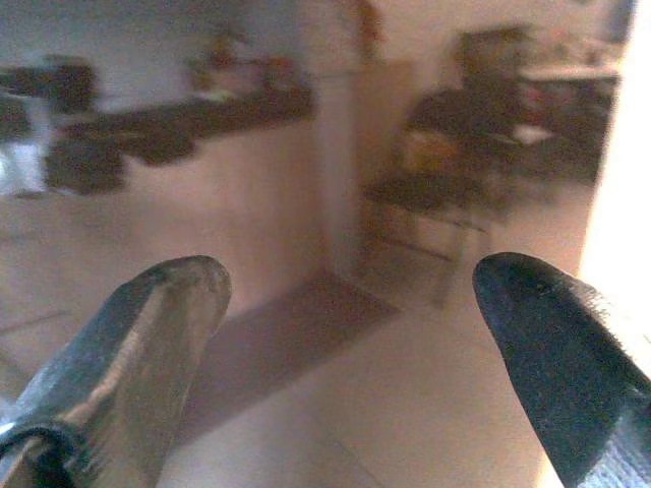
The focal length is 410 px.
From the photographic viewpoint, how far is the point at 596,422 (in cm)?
6.1

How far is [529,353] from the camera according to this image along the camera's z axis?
3.07 inches

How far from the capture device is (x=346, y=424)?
0.860 meters

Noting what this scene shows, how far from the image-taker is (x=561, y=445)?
0.229ft

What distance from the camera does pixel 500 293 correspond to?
87 mm

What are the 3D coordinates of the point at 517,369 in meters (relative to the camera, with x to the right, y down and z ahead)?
(0.038, 0.026, 0.083)

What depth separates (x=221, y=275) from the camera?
10.1 cm

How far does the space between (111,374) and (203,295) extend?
0.026m

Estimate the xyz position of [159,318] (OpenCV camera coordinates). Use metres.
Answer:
(-0.028, 0.013, 0.068)

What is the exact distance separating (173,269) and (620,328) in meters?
0.083

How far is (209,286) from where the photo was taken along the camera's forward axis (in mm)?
86

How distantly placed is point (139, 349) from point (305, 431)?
2.864 feet

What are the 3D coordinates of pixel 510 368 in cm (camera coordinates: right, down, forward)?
(3.9, 2.7, 8.7)

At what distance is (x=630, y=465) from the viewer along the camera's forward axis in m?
0.057

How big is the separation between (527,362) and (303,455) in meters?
0.862

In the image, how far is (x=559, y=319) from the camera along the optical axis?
0.069 meters
